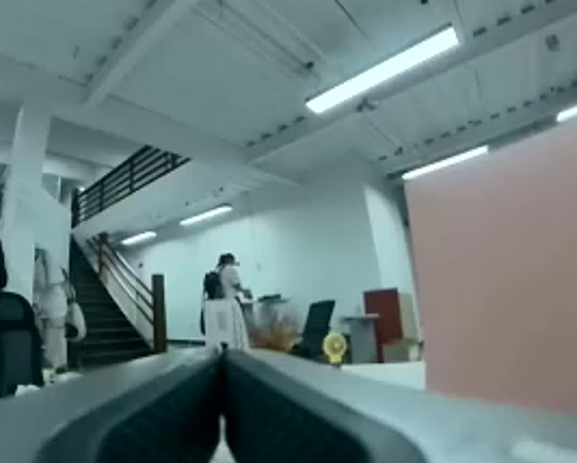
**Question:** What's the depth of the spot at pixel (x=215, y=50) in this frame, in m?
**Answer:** 2.15

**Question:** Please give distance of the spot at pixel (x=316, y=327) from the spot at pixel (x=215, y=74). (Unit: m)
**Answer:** 2.72

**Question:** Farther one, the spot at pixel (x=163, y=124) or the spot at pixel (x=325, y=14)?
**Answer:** spot at pixel (x=163, y=124)

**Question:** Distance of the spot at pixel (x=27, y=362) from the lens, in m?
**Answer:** 1.09

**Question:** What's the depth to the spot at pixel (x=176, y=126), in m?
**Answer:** 2.96

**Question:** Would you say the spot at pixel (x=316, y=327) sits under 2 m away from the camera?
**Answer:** no

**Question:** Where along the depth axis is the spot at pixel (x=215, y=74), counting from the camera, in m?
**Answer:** 2.42

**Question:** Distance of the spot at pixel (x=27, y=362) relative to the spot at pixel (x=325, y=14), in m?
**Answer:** 2.67

